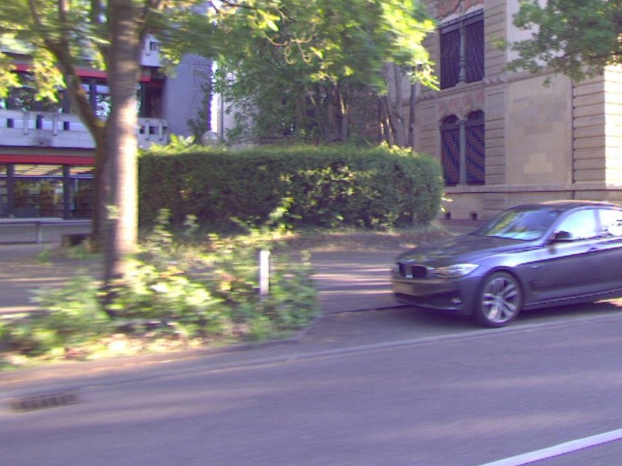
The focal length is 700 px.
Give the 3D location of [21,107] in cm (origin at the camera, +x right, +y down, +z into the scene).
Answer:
(-1341, -580, 3593)

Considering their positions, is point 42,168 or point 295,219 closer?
point 295,219

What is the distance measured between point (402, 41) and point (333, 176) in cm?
1035

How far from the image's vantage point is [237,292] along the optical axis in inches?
339

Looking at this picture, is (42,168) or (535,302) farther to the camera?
(42,168)

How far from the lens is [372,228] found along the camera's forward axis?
1858cm

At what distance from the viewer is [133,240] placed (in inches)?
340

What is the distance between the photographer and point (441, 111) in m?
35.7

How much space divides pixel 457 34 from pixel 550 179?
9.84 meters

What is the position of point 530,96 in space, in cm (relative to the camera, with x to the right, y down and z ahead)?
(949, -569, 2932)

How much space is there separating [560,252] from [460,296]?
1.68 m

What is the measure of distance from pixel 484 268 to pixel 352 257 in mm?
7218

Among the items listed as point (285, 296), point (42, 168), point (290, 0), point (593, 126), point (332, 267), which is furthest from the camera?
point (42, 168)

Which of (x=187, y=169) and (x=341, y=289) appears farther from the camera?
(x=187, y=169)

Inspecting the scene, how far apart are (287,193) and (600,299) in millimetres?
9867

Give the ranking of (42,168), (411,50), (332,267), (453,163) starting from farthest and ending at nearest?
(42,168) → (453,163) → (332,267) → (411,50)

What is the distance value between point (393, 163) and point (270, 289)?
11565mm

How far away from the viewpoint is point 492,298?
845cm

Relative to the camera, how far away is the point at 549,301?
381 inches

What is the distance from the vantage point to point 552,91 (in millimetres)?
28046

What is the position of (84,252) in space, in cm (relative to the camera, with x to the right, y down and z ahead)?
(-465, 36, 1597)

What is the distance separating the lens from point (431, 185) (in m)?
20.7

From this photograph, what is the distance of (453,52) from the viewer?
113 feet
